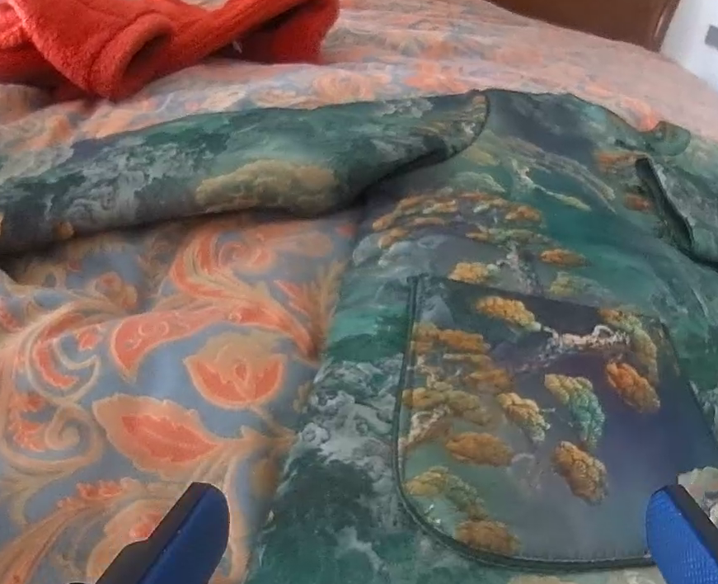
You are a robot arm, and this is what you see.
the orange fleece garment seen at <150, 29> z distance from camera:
18.6 inches
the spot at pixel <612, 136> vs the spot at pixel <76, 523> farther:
The spot at pixel <612, 136>
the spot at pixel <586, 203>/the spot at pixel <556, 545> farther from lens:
The spot at pixel <586, 203>
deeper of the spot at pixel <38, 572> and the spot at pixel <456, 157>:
The spot at pixel <456, 157>
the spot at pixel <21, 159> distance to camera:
13.6 inches
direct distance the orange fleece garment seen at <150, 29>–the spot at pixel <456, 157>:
14.9 inches
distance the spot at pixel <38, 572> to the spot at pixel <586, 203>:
14.4 inches
